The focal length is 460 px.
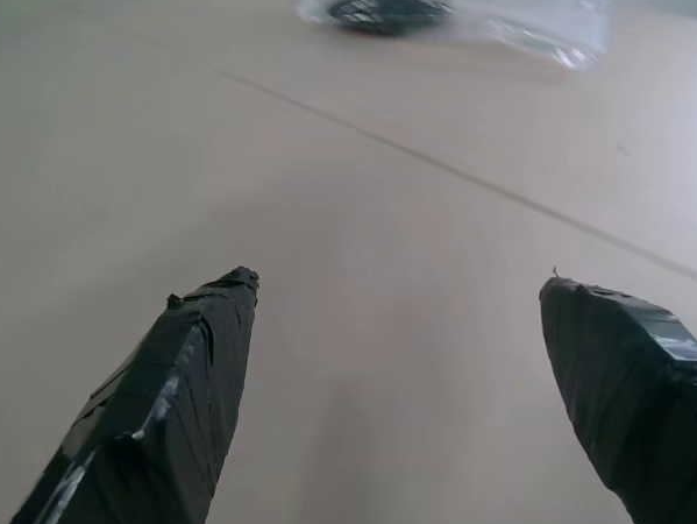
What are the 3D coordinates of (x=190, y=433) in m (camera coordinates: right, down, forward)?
(-0.022, 0.024, 0.064)

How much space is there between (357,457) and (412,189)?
145 mm

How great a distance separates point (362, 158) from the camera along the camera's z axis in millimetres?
253

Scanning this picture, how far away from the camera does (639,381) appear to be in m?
0.066

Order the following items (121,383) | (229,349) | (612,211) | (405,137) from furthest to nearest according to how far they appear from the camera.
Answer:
1. (405,137)
2. (612,211)
3. (229,349)
4. (121,383)

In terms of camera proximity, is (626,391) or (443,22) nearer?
(626,391)

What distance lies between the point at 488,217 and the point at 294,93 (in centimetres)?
16.1

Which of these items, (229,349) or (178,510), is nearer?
(178,510)

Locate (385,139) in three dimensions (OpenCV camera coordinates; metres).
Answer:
(0.022, -0.072, 0.267)

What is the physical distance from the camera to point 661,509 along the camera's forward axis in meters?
0.063

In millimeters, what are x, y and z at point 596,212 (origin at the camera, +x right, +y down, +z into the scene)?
(122, -24, 224)

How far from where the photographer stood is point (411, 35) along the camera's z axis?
14.82 inches

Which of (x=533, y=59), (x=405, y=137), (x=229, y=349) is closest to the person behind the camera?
(x=229, y=349)

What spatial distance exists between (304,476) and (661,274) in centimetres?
17.4

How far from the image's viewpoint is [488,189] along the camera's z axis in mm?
236

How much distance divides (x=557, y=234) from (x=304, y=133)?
15.1 cm

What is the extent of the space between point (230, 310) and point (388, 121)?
0.729 ft

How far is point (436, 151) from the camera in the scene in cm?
25.9

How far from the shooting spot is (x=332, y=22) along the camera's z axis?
1.237ft

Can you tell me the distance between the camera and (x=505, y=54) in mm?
352

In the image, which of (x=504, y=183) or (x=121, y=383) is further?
(x=504, y=183)

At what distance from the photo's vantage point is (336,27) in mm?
390

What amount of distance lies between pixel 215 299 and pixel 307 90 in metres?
0.258
